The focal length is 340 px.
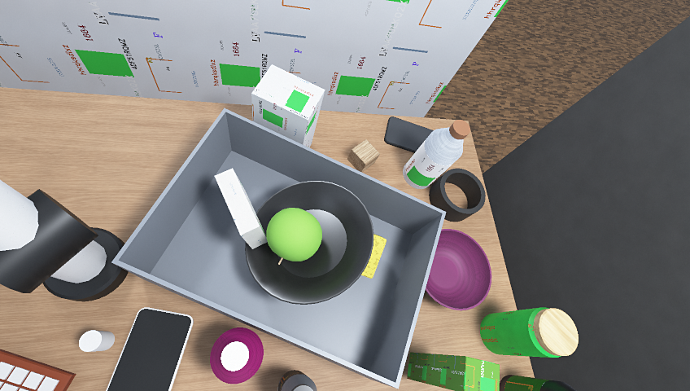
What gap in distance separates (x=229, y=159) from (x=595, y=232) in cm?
76.5

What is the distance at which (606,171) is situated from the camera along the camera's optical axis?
0.702 m

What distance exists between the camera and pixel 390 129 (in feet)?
2.345

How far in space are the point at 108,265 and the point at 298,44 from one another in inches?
21.64

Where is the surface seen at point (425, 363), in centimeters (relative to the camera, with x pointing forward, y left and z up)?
(49.6, -11.7, -24.5)

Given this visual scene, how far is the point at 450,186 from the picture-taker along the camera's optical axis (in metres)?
0.703

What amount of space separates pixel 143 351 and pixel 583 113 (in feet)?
3.104

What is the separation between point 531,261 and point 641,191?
0.321 meters

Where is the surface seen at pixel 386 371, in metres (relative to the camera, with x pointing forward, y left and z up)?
(0.467, -0.057, -0.243)

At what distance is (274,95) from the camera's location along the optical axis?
499mm

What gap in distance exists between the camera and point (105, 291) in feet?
1.560

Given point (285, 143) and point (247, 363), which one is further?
point (285, 143)

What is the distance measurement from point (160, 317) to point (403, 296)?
36.1cm

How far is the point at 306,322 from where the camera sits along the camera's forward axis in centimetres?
53.7

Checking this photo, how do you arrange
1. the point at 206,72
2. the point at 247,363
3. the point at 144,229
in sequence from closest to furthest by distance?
the point at 247,363, the point at 144,229, the point at 206,72

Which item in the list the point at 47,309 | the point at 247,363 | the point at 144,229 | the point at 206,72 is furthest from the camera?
the point at 206,72

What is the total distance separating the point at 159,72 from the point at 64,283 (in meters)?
0.516

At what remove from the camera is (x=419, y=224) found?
59.3 cm

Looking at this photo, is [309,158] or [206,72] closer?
[309,158]

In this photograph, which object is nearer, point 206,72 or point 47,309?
point 47,309

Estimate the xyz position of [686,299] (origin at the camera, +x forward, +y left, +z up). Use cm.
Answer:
(56.8, -57.1, -17.4)

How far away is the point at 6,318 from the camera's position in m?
0.458

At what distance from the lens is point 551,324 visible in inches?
18.58
